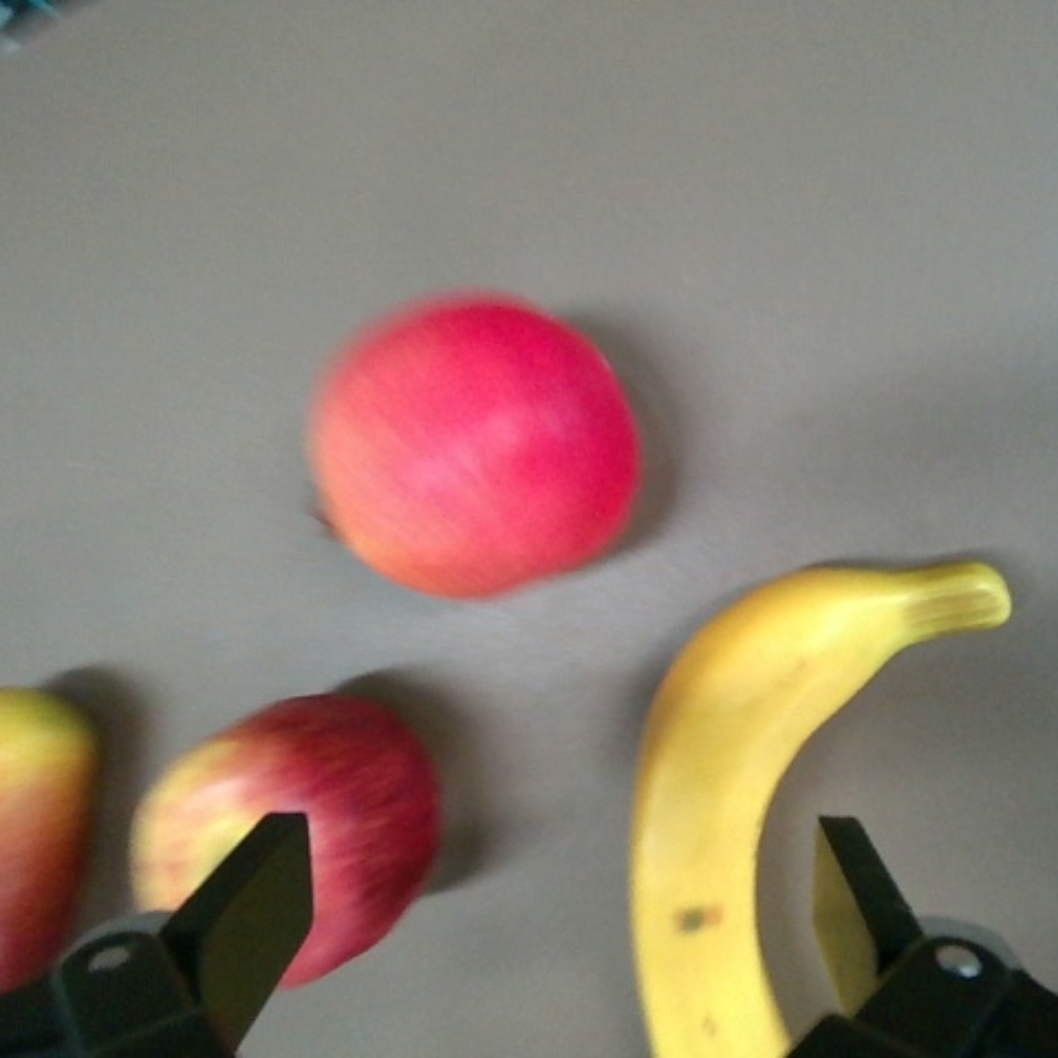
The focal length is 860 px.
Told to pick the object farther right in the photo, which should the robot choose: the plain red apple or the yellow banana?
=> The yellow banana.
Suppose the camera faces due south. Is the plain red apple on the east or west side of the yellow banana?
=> East.
